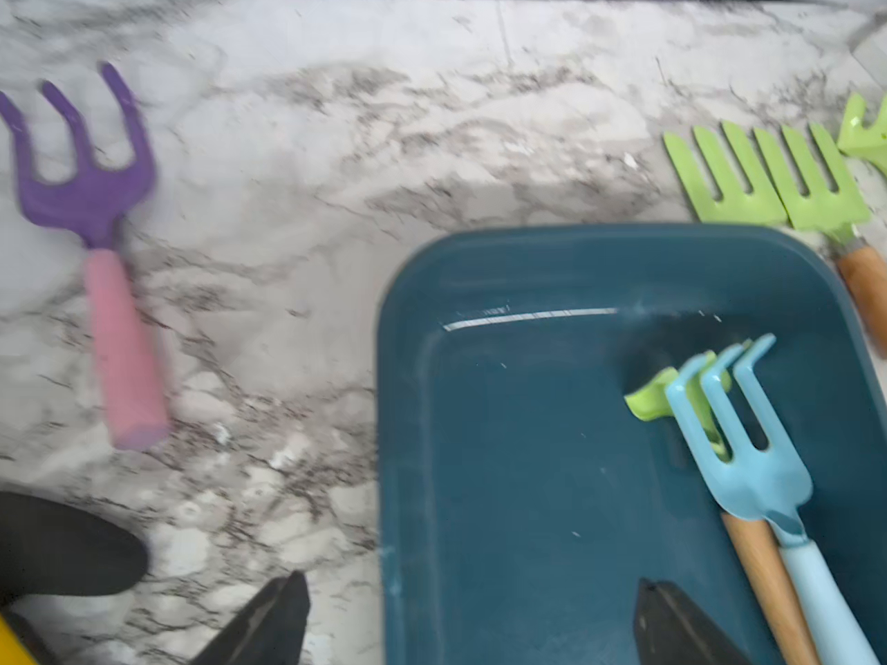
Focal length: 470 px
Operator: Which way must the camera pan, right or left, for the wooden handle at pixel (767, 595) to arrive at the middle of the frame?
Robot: right
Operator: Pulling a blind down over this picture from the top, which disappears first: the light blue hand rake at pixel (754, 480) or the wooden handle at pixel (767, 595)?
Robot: the light blue hand rake
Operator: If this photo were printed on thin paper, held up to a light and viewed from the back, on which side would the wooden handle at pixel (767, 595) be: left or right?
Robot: left
